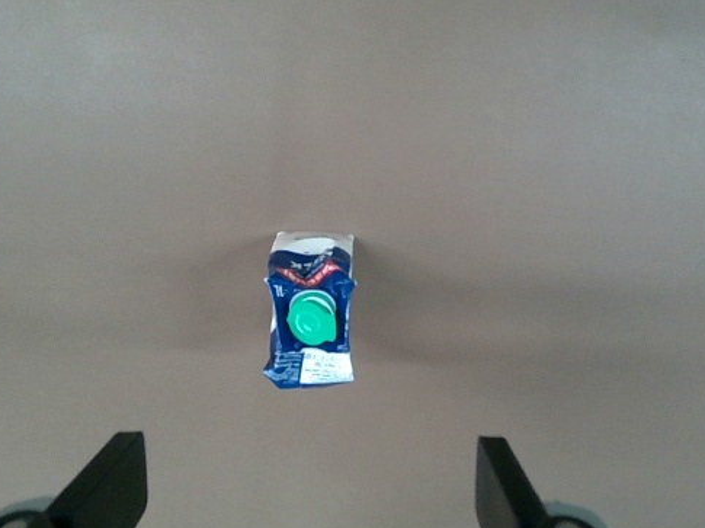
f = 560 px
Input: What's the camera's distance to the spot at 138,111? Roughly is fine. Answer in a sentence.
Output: Judging by eye, the spot at 138,111 is 52 cm from the camera.
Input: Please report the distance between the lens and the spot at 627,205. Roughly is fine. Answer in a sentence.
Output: In this image, the depth of the spot at 627,205 is roughly 55 cm.
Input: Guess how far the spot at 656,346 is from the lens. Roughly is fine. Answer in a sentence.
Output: The depth of the spot at 656,346 is 58 cm.
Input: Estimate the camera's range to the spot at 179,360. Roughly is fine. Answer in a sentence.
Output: The spot at 179,360 has a depth from the camera of 57 cm.
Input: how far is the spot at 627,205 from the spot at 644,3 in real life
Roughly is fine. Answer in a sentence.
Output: The distance from the spot at 644,3 to the spot at 627,205 is 19 cm.
